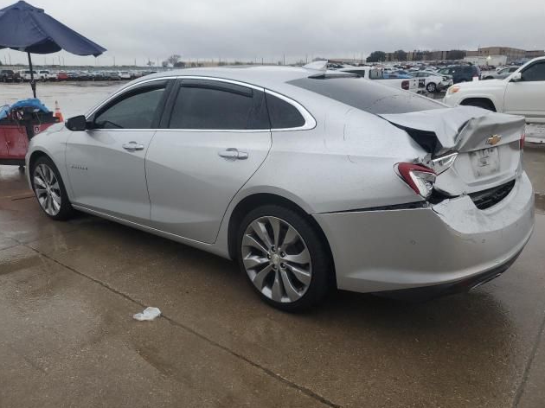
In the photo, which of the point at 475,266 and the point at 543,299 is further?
the point at 543,299

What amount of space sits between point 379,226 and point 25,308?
2495 millimetres

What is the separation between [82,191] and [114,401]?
2679mm

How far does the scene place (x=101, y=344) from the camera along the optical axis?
9.32ft

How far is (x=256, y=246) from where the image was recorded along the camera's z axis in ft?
10.5

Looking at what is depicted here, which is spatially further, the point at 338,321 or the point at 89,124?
the point at 89,124

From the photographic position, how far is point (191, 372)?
2593 millimetres

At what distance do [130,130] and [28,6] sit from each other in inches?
211

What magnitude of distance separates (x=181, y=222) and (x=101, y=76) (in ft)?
248

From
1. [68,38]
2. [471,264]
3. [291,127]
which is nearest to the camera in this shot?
[471,264]

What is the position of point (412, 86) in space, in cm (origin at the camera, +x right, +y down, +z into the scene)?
(606, -508, 2025)

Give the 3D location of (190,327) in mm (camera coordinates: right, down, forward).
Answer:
(-529, 798, 3031)

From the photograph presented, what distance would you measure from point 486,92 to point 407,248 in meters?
9.26

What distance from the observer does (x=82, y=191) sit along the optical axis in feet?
15.0

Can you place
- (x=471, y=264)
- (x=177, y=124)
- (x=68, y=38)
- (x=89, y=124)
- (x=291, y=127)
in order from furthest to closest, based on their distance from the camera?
(x=68, y=38), (x=89, y=124), (x=177, y=124), (x=291, y=127), (x=471, y=264)

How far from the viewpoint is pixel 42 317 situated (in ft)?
10.3

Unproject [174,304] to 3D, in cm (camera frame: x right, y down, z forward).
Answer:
(-70, 71, 332)

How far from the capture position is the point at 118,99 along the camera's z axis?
4.26m

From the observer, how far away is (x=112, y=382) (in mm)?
2509

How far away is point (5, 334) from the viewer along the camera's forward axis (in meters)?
2.95

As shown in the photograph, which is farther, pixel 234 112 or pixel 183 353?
pixel 234 112

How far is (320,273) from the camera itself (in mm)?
2894

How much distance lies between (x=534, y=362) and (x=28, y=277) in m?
3.64
